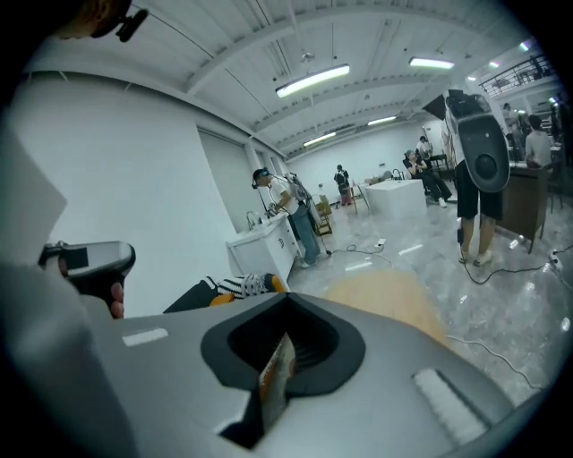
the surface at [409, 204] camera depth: 1.8 meters
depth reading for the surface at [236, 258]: 1.4 meters
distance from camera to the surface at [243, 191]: 2.3 meters
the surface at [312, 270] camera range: 1.7 meters
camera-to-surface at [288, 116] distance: 2.4 meters
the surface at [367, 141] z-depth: 3.7 meters
